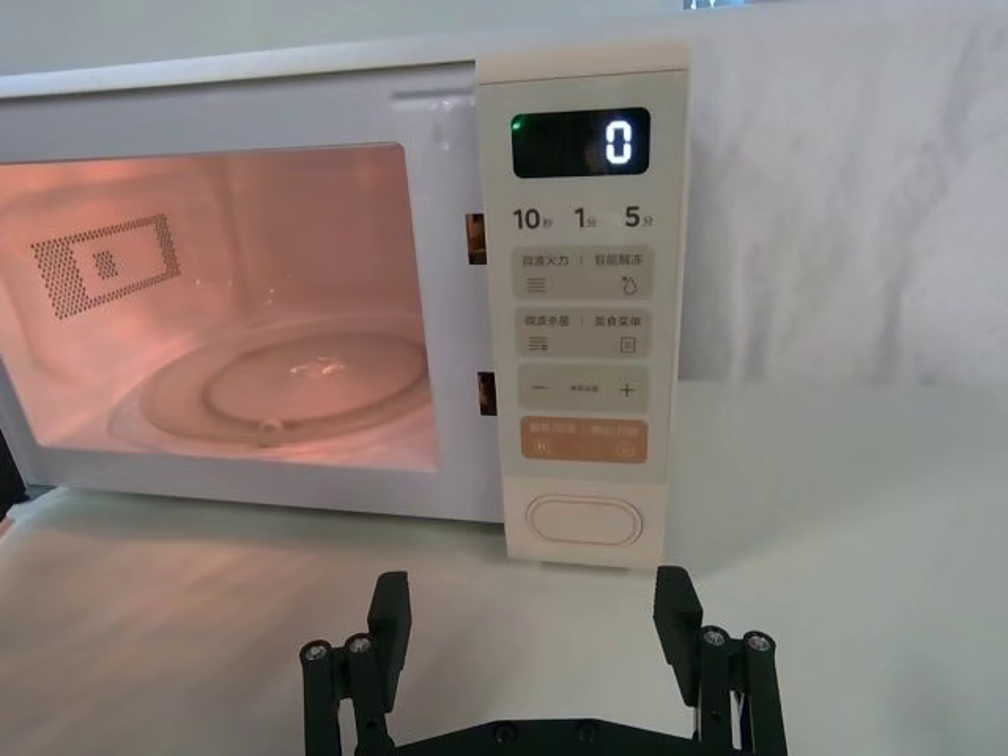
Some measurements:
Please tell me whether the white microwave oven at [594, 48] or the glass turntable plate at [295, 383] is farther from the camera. glass turntable plate
